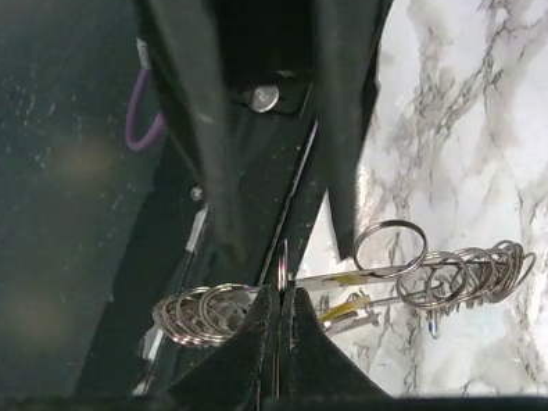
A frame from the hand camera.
Question: 30 in — is the spot at 24,283 closer than that to the camera?
Answer: Yes

Question: How far off is the spot at 52,283 from whoever took this picture?
Answer: Around 19.8 in

Question: How far away from the viewer does the spot at 63,15 sit?
Answer: Around 22.6 in

